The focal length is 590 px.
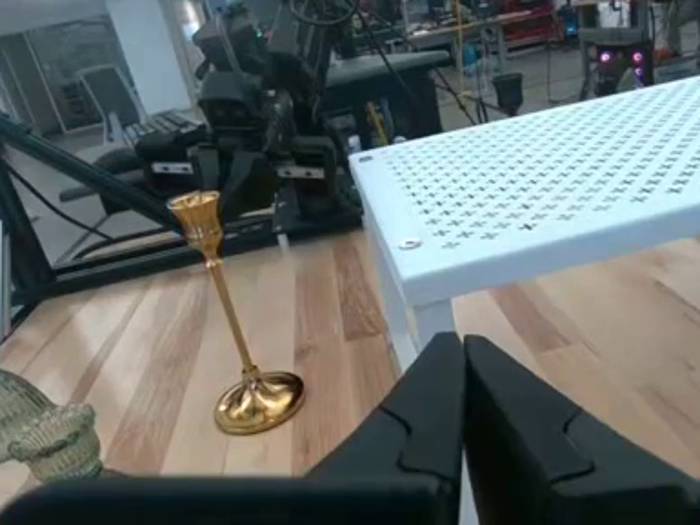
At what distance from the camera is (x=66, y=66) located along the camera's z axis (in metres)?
4.05

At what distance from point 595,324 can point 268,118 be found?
0.35 meters

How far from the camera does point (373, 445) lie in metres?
0.07

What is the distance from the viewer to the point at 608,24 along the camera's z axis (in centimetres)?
394.7

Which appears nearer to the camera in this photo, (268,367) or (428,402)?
(428,402)

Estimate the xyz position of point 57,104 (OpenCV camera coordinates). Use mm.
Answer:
(-1917, -1046, 4098)

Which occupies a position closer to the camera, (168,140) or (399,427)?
(399,427)

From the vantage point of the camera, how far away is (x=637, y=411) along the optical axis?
0.34m

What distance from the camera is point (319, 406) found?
1.384 ft

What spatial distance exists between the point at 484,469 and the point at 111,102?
4388 millimetres

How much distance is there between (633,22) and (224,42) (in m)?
4.19

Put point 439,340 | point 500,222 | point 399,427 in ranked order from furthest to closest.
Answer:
point 500,222
point 439,340
point 399,427

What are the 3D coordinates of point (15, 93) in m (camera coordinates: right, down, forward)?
(-2.178, -1.110, 4.092)

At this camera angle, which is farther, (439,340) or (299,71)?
(299,71)

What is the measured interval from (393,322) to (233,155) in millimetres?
230

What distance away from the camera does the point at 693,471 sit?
28.8 cm

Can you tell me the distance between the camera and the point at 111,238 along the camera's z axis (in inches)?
35.77

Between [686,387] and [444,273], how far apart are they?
228 millimetres

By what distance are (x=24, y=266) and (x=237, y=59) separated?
1.293 ft

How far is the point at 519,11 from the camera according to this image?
13.556ft

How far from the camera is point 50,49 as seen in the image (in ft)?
13.21

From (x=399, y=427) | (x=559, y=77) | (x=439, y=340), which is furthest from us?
(x=559, y=77)

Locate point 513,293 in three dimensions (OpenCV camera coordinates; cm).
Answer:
(14.3, 2.7, 50.5)
